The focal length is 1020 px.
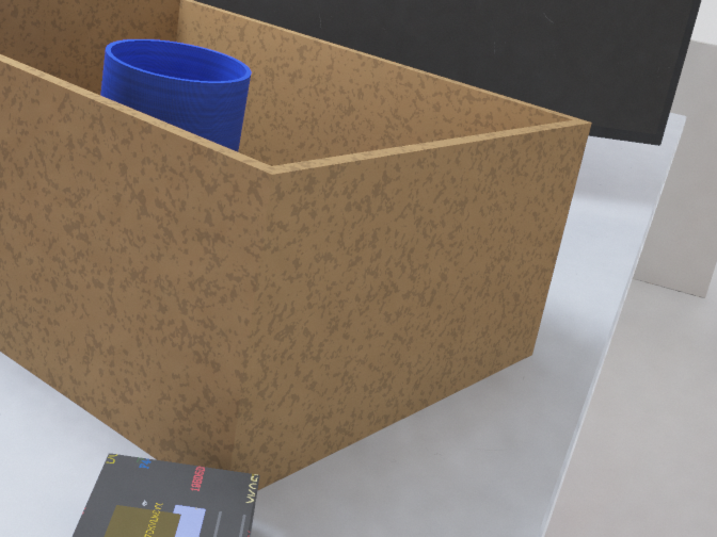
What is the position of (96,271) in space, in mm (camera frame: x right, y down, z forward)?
(-135, 1, 526)

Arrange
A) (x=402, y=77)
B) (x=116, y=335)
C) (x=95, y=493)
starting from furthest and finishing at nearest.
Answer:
1. (x=402, y=77)
2. (x=116, y=335)
3. (x=95, y=493)

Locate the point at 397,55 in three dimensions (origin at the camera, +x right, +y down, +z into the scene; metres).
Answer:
(0.039, -0.214, 1.025)

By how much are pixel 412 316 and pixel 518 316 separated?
134 millimetres

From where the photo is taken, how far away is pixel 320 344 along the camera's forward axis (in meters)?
0.51

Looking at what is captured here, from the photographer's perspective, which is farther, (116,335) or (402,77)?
(402,77)

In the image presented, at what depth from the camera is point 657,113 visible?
3.552 ft

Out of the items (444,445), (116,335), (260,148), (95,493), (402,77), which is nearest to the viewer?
(95,493)

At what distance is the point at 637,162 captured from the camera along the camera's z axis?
1.36 m

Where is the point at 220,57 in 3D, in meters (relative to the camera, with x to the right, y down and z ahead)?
(-0.089, -0.136, 0.656)

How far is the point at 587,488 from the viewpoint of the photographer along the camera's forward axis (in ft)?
7.14

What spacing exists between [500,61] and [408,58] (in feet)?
0.32

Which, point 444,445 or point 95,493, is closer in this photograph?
point 95,493

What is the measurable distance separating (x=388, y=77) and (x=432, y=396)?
251mm

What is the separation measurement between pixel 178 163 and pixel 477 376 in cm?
27.9

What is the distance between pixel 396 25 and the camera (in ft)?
3.32

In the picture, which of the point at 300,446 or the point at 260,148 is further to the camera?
the point at 260,148

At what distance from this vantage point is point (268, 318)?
46.8cm

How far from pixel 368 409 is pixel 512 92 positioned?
22.51 inches

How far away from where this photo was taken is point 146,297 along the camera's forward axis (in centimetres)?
50.4

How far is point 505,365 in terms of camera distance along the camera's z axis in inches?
27.26

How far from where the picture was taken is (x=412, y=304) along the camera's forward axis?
56.5 centimetres

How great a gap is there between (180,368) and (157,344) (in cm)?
1.9
